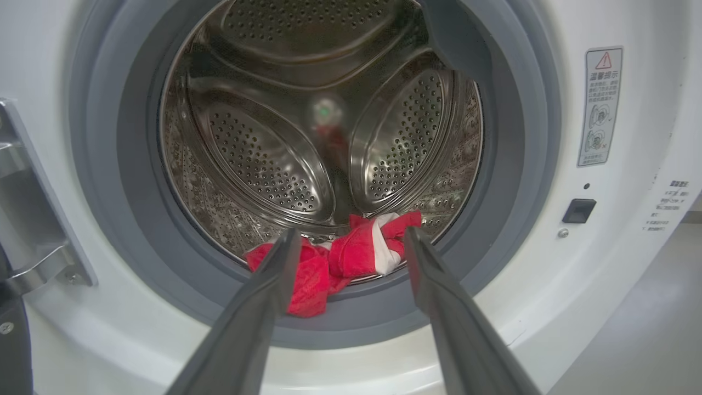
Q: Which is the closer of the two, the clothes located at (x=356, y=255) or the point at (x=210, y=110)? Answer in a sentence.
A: I'd say the clothes located at (x=356, y=255).
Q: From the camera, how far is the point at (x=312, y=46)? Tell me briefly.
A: Looks like 17.4 in.
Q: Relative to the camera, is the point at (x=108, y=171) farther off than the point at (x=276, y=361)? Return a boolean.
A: false
